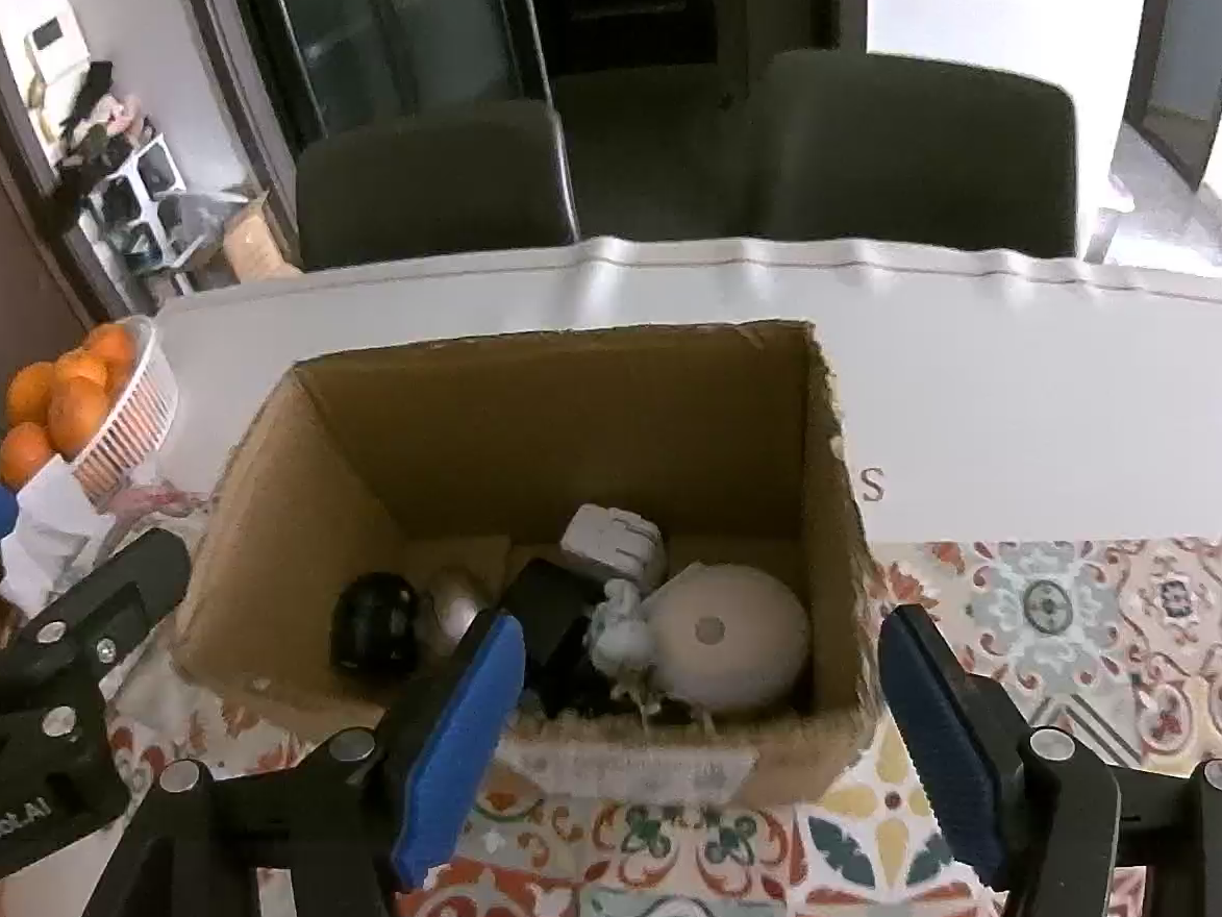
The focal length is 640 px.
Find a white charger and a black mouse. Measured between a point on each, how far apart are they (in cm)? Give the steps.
White charger: at (614, 541), depth ≈ 30.0 cm
Black mouse: at (376, 619), depth ≈ 27.4 cm
Difference across the image ≈ 12.1 cm
Depth difference = 30.0 - 27.4 = 2.6 cm
Straight-line distance = √(difference across the image² + depth difference²) = √(12.1² + 2.6²) = 12.4 cm
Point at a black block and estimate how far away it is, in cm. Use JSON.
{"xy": [551, 598], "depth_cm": 30.2}
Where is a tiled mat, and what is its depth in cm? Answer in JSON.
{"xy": [1213, 650], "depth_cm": 27.3}
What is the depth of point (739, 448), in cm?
28.5
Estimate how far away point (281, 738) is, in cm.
28.9
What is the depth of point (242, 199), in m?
1.358
